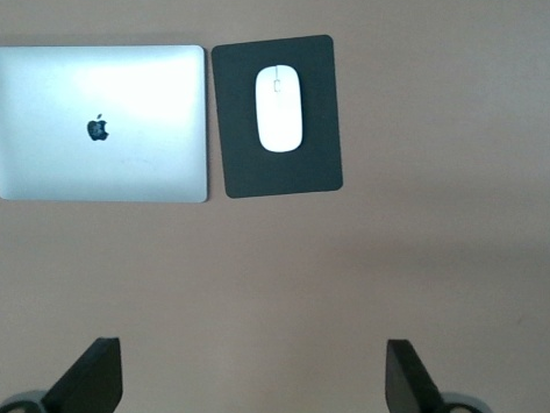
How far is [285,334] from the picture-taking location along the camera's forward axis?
26.42 inches

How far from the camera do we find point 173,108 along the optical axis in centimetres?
61.0

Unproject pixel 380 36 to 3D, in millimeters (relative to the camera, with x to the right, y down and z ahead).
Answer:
(140, -224, 584)

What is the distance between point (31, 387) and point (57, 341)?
9.3 centimetres

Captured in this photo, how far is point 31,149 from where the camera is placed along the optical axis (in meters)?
0.637

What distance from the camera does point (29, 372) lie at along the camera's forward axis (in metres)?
0.708

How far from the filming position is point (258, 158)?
625 mm

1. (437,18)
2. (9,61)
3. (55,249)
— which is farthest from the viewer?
(55,249)

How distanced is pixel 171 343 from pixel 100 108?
35.7cm

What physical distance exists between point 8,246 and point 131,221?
0.193m

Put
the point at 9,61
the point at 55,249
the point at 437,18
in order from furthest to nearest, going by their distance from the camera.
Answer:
the point at 55,249 → the point at 9,61 → the point at 437,18

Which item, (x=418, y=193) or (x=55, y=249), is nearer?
(x=418, y=193)

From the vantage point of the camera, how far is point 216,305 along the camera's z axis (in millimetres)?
669

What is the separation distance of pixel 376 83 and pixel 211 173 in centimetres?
25.7

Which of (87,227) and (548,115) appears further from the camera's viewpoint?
(87,227)

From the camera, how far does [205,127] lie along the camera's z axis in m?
0.614

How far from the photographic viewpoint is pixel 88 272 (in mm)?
671

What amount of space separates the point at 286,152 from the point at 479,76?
10.87 inches

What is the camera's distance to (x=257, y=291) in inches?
26.03

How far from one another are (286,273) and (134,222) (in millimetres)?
231

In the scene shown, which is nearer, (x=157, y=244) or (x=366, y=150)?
(x=366, y=150)

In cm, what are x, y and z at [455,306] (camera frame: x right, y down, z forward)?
(25.9, 14.4, 64.7)

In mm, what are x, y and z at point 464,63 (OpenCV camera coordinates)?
(251, -189, 584)
